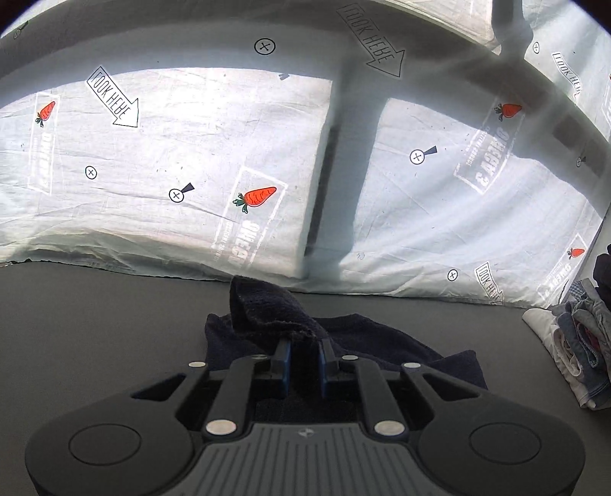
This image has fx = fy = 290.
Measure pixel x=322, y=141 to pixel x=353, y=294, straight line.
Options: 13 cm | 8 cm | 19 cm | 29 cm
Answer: 29 cm
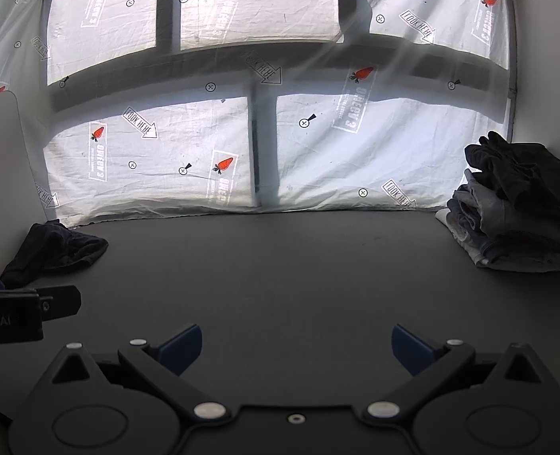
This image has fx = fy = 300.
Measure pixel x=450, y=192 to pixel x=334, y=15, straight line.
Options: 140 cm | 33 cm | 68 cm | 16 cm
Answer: 68 cm
